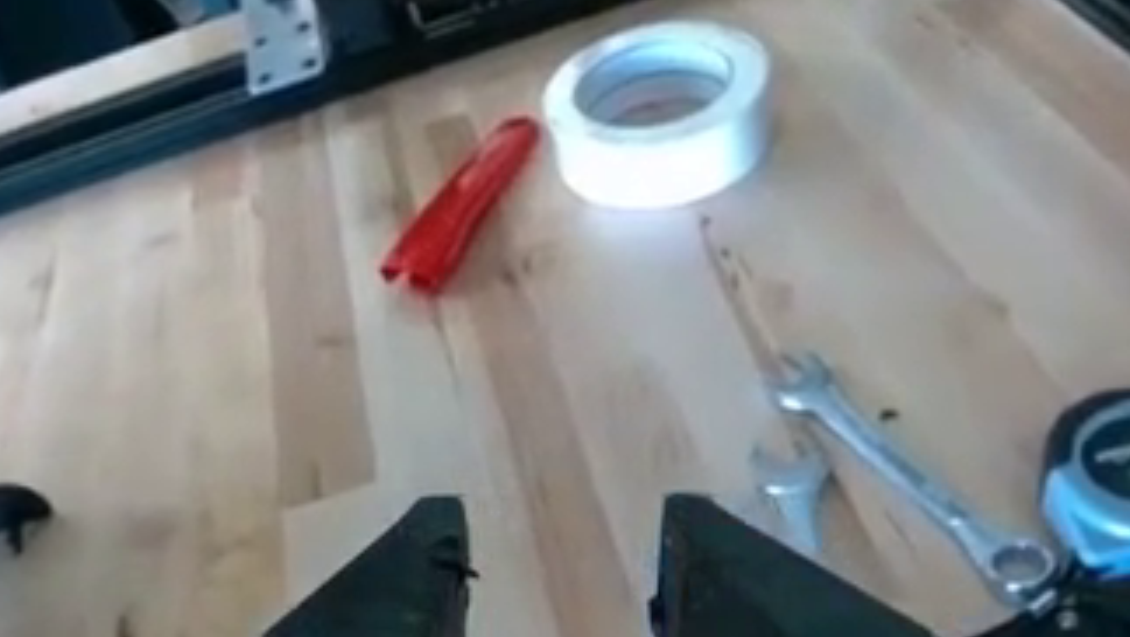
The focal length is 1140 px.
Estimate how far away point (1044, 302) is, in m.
0.459
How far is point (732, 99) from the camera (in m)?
0.553
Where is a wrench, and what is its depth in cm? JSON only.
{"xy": [1019, 568], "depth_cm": 37.5}
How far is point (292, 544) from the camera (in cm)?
47.4
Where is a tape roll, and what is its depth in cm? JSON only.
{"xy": [655, 99], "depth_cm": 60.9}
